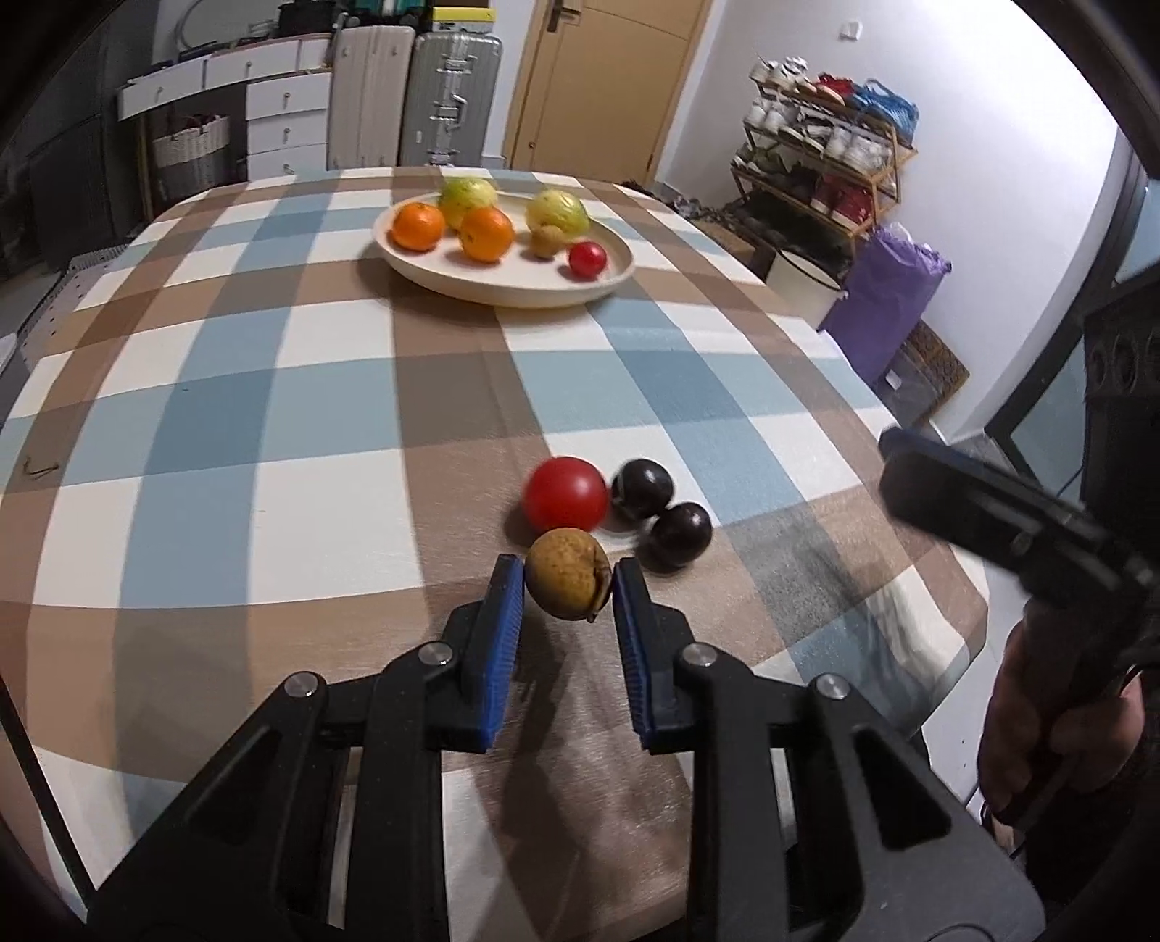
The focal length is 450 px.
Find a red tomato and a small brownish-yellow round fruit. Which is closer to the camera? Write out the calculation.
Red tomato: at (565, 492), depth ≈ 17.3 cm
Small brownish-yellow round fruit: at (565, 567), depth ≈ 11.9 cm
Compare the depths: 11.9 < 17.3
Closer: small brownish-yellow round fruit
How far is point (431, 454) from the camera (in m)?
0.20
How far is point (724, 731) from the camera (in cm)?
5.6
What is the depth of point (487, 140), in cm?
211.2
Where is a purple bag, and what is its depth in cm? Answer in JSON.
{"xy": [896, 276], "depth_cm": 111.6}
